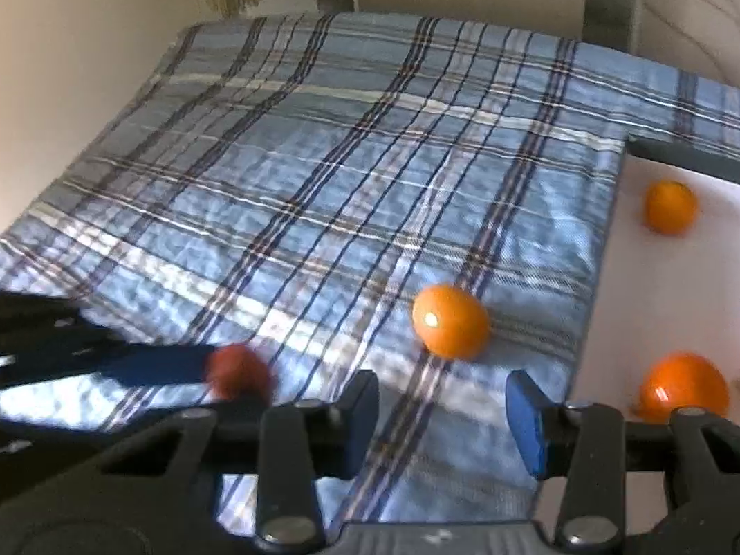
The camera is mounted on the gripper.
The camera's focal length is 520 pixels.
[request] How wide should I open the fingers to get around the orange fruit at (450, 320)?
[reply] ~3.6 centimetres
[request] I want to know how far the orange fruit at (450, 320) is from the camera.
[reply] ~22.3 centimetres
